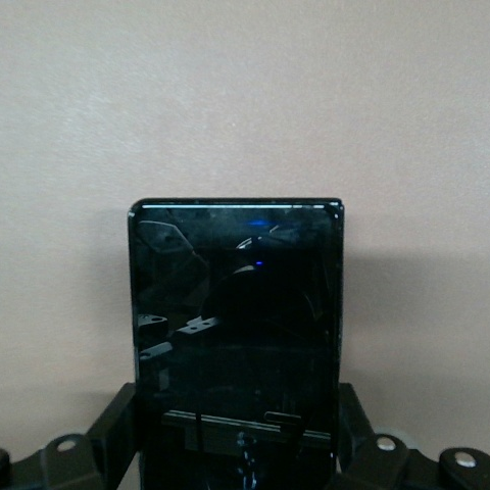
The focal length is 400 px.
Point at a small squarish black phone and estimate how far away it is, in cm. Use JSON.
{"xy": [235, 278], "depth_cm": 12.4}
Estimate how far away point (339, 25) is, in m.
0.155
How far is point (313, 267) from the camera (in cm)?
12.2
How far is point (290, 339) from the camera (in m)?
0.125
